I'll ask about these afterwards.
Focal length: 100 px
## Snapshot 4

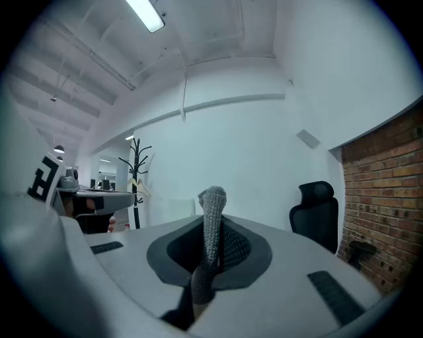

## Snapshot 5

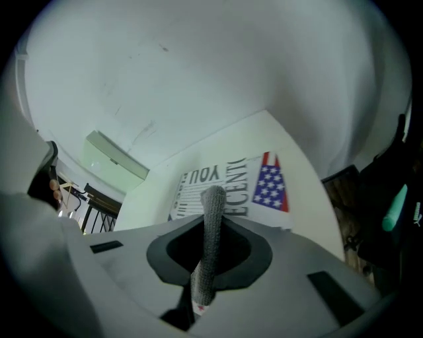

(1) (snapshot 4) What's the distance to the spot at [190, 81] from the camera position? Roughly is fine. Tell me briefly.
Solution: The spot at [190, 81] is at a depth of 1276 mm.
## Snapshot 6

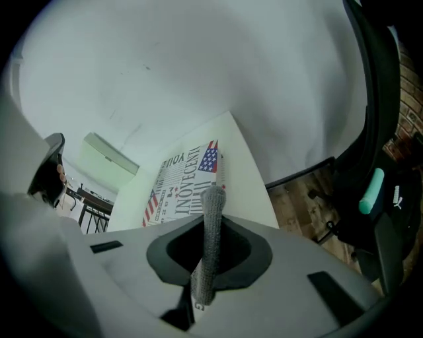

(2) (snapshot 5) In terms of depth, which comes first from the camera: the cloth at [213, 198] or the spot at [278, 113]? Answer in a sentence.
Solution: Weighing the cloth at [213, 198] against the spot at [278, 113] for camera distance, the nearer is the cloth at [213, 198].
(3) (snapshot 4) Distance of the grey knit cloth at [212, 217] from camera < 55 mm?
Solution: No.
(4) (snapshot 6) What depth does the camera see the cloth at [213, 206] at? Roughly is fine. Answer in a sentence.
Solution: Looking through the camera, the cloth at [213, 206] is about 92 mm away.
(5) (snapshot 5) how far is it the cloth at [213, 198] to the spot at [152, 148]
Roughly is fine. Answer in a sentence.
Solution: The distance separating the cloth at [213, 198] and the spot at [152, 148] is roughly 364 mm.
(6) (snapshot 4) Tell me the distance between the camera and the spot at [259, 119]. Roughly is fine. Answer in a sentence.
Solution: The camera sees the spot at [259, 119] at a depth of 975 mm.
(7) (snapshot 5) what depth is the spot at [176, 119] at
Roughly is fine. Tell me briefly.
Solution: The spot at [176, 119] sits 266 mm from the camera.
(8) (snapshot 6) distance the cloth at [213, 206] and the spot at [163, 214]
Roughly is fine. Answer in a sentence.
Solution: The estimated distance from the spot at [163, 214] to the cloth at [213, 206] is 115 mm.
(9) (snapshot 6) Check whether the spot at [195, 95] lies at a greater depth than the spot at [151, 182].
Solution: No.
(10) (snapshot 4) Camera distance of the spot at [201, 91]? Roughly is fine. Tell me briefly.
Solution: The spot at [201, 91] is at a depth of 1168 mm.
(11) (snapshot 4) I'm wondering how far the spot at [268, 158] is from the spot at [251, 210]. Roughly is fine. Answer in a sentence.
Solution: The spot at [268, 158] lies at a distance from the spot at [251, 210] of about 527 mm.
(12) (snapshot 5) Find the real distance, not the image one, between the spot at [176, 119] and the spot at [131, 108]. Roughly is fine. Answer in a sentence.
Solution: The estimated distance from the spot at [131, 108] to the spot at [176, 119] is 153 mm.
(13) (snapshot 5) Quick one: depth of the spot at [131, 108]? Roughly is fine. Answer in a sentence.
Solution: The camera is separated from the spot at [131, 108] by 230 mm.
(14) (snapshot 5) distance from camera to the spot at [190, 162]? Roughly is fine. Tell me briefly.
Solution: The spot at [190, 162] is at a depth of 278 mm.
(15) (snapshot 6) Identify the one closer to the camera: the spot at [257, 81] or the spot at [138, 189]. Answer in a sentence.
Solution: Looking at the spot at [257, 81] and the spot at [138, 189], what sits nearer the lens is the spot at [257, 81].
